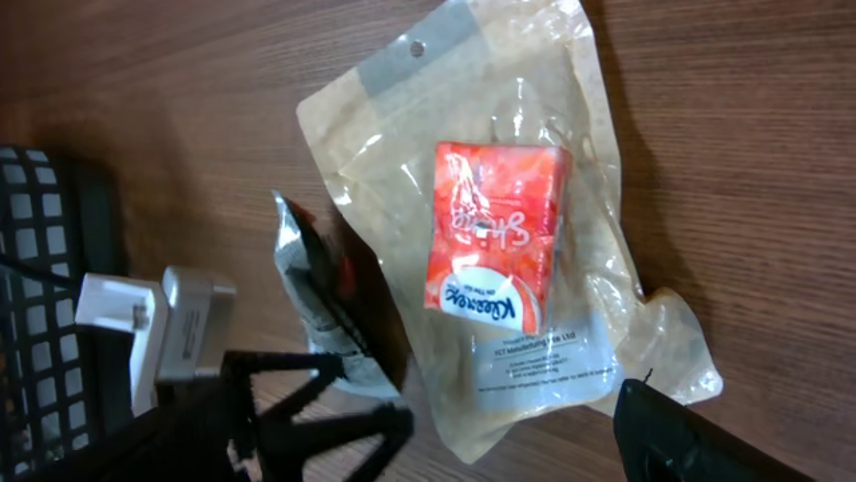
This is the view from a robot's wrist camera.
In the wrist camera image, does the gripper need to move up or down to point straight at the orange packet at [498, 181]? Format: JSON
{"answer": "up"}
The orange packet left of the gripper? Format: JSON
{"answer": false}
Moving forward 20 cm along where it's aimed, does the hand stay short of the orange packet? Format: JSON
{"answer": false}
